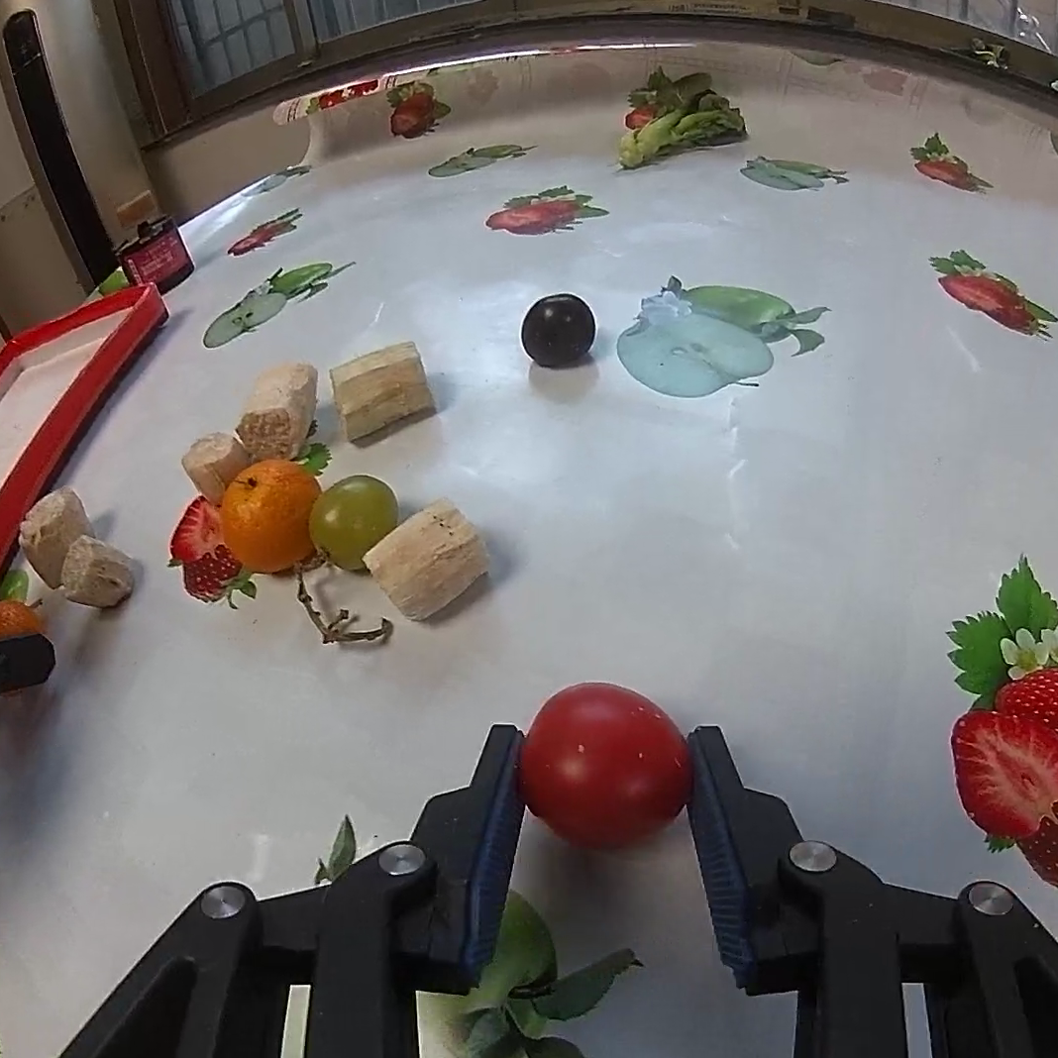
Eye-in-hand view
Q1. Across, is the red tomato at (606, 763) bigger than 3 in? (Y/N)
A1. N

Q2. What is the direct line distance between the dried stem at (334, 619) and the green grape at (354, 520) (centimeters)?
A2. About 2.9 cm

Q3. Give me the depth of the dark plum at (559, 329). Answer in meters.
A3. About 0.206 m

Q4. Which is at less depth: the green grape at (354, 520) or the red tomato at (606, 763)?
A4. The red tomato

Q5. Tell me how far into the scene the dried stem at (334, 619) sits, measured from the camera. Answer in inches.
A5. About 6.4 in

